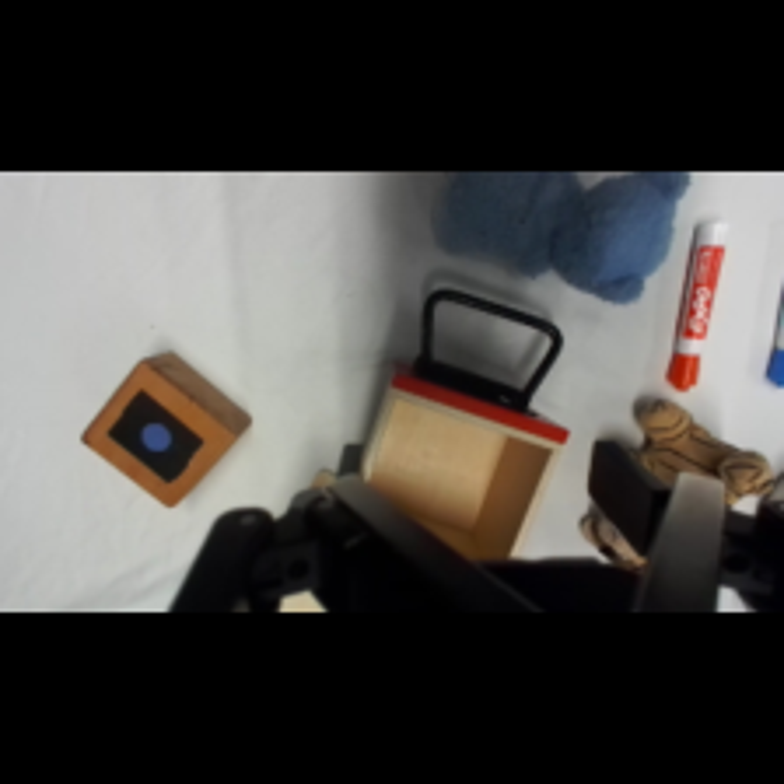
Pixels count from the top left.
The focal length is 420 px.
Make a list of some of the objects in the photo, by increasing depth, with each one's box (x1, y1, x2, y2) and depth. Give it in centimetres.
blue plush toy: [434, 172, 690, 304], 24.1 cm
red dry erase marker: [668, 224, 728, 392], 31.4 cm
orange wooden block: [84, 354, 252, 508], 32.5 cm
brown striped plush toy: [581, 399, 774, 570], 33.0 cm
wooden drawer box: [364, 290, 567, 560], 34.4 cm

